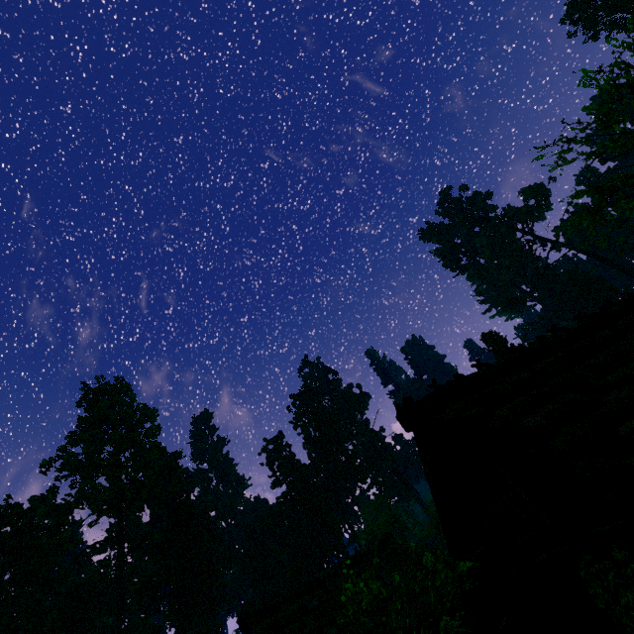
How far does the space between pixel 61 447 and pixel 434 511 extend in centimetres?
5999

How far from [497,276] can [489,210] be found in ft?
56.7

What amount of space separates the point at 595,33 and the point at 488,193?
31.3 meters

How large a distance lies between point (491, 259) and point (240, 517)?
84700mm

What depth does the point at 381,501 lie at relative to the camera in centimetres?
5750

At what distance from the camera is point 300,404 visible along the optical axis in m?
69.4

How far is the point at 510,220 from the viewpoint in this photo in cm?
7019

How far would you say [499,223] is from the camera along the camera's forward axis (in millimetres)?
72812

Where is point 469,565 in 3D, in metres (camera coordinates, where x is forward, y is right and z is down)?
(6.99, 3.35, 5.47)

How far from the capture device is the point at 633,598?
4965 mm

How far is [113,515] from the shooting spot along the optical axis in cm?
5016

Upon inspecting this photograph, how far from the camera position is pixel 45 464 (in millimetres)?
44156

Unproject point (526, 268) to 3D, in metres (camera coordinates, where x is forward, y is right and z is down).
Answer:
(77.88, 51.47, -11.80)

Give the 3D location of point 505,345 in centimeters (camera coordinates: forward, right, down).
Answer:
(4662, 2776, 415)

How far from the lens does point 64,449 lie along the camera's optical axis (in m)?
51.0

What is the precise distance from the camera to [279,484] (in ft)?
215
